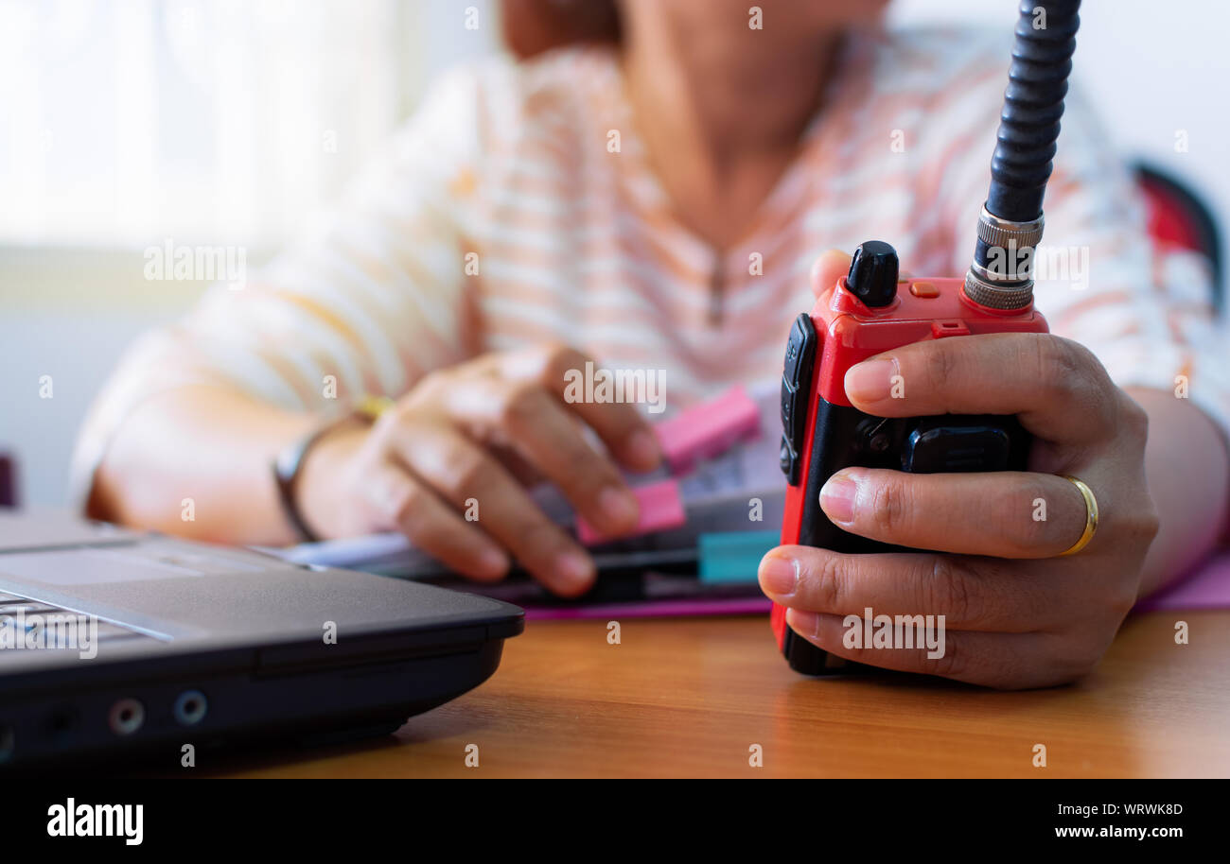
The object referred to as the black push-to-talk button near (796,392) is roughly 5 centimetres long.
Seen from the camera, the black push-to-talk button near (796,392) lies at a depth of 43 centimetres.
